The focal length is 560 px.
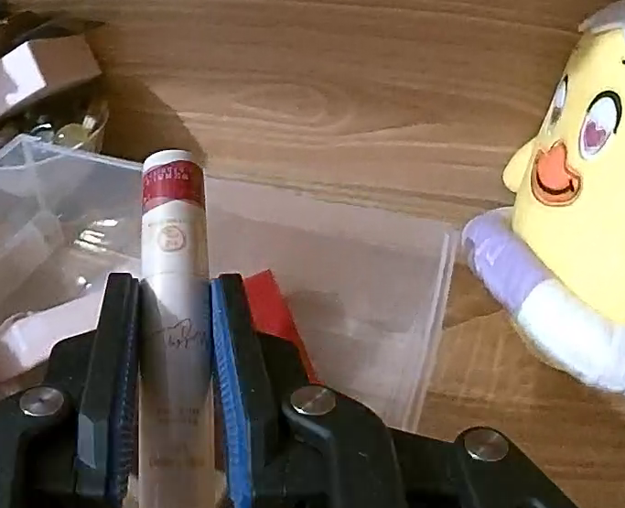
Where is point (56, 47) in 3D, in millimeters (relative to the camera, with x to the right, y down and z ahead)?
(-170, -138, 333)

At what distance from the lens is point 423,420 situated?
0.271 m

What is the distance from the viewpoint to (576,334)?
21.0 cm

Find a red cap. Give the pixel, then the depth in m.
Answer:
(174, 279), 0.117 m

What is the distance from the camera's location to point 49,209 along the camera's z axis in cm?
33.9

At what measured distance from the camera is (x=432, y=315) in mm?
225

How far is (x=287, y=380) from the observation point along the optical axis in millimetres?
95

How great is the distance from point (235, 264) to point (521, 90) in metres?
0.205

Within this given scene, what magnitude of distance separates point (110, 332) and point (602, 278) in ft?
0.651

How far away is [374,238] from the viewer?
0.902 feet

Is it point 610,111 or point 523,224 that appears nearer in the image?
point 610,111

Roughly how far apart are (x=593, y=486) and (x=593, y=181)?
144 mm

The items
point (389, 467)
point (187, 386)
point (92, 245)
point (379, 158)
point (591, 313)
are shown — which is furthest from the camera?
point (379, 158)

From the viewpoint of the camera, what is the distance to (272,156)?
1.319ft

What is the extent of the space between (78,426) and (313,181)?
344mm

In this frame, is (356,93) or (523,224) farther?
(356,93)

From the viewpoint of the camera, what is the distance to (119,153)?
428mm

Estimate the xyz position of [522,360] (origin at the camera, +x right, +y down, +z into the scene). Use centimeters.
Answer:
(11.8, 6.1, 29.6)
